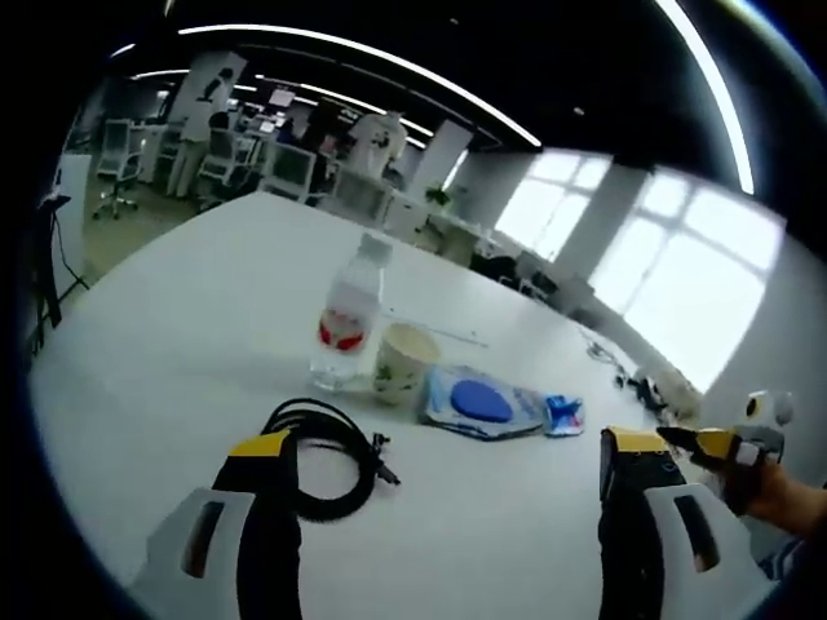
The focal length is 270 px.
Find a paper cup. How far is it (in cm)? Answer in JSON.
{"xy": [408, 351], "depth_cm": 28.5}
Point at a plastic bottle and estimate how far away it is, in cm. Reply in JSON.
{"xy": [354, 297], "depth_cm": 23.4}
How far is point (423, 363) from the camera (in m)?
0.284
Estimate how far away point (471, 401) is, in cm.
37.7
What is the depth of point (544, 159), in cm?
379.7
